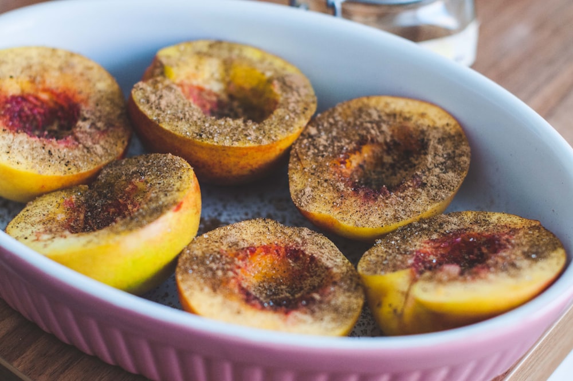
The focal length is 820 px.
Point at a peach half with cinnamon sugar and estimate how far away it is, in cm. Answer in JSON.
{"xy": [457, 269], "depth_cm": 28.3}
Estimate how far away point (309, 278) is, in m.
0.303
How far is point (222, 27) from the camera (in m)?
0.386
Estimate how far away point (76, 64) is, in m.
0.369
